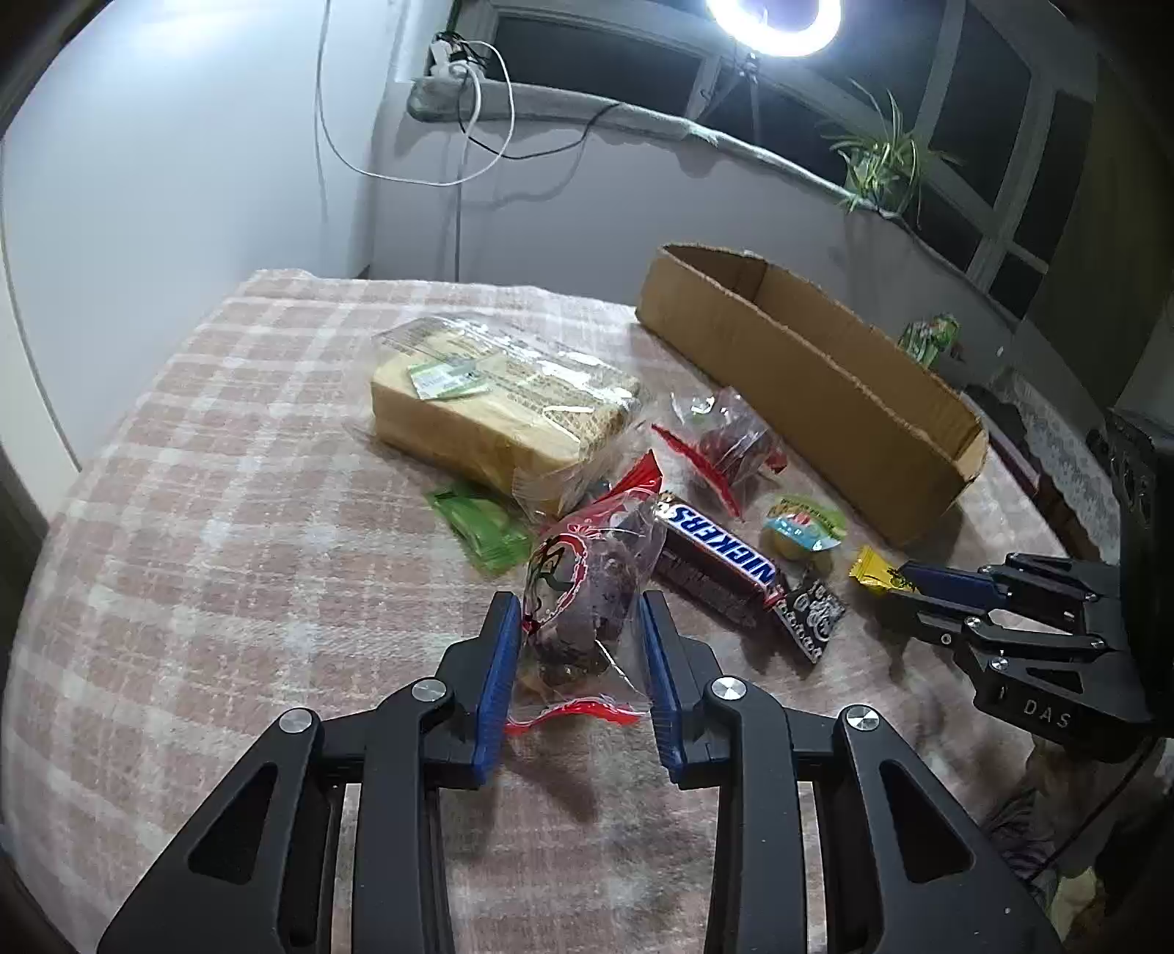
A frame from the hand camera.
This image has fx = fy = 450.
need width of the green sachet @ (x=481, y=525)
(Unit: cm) 2.0 centimeters.
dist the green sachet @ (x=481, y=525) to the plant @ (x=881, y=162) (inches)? 34.2 inches.
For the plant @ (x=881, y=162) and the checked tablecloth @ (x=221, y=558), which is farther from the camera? The plant.
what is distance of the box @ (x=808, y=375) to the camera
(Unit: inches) 8.6 inches.
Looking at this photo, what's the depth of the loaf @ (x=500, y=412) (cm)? 16.3 centimeters.
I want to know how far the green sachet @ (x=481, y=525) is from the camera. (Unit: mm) 158 millimeters.
